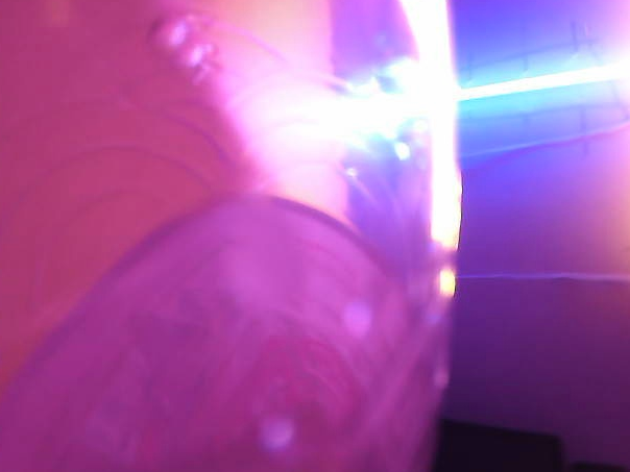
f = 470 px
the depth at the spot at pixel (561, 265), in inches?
59.7 inches
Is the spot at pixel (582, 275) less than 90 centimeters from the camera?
No
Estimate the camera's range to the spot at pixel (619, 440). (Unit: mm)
1484 millimeters
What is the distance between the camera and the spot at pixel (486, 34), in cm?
151.6 centimeters
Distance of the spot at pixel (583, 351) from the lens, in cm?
151.4 centimeters
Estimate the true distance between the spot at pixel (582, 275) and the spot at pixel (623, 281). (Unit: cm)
11.3 centimeters
